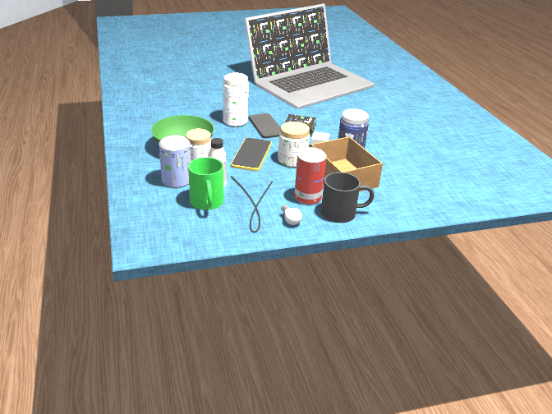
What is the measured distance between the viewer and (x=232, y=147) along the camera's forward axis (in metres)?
1.552

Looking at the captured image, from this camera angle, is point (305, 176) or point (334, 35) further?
point (334, 35)

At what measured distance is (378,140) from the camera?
5.335 ft

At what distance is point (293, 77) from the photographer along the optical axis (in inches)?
77.00

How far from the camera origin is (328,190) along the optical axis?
4.106ft

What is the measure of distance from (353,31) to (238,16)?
0.534 metres

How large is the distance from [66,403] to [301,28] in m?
1.453

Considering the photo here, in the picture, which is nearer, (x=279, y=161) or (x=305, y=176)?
(x=305, y=176)

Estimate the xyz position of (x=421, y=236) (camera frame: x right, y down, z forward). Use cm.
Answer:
(33.0, 6.6, 129.5)

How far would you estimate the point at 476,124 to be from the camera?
5.702ft

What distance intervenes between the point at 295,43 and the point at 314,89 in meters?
0.210

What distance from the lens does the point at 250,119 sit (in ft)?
5.523

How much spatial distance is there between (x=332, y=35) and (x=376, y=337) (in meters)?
1.249

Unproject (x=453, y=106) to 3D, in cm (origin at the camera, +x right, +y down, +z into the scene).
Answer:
(56.8, -32.4, 184.0)

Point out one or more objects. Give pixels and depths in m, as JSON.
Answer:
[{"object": "mug", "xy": [206, 185], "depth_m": 1.262}, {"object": "laptop", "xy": [297, 57], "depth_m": 1.991}, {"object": "jar", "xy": [235, 99], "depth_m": 1.600}]

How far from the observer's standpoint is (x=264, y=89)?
1.882 m

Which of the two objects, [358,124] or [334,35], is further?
[334,35]

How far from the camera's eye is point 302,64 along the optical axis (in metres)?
2.010
